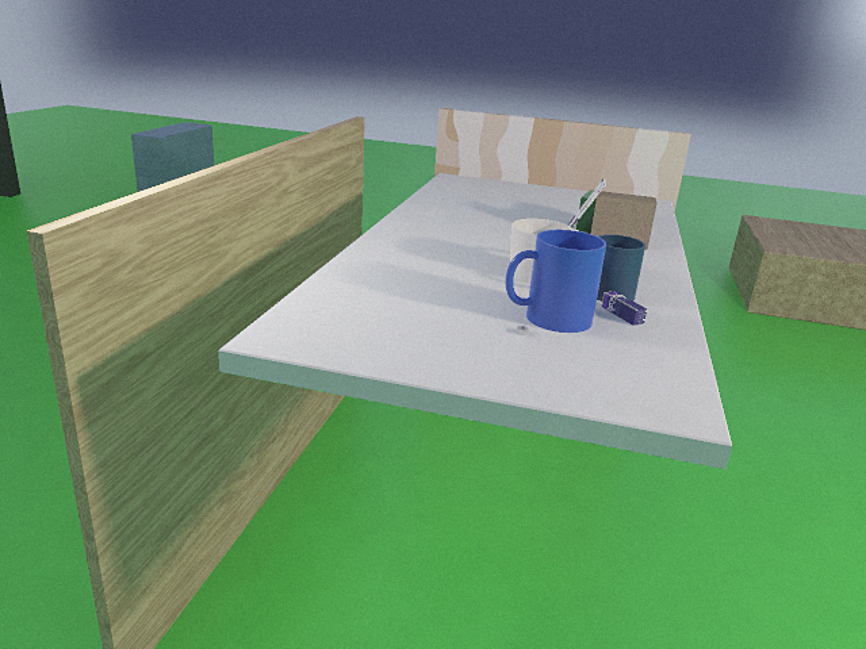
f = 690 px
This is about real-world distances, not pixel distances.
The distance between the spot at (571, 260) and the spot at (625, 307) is 13.0 cm.
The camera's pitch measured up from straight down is 66 degrees.
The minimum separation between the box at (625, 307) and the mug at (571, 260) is 3.9 cm.
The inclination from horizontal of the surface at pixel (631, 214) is 90 degrees.
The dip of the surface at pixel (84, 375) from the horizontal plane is 90 degrees.
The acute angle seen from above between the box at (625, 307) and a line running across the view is 64 degrees.
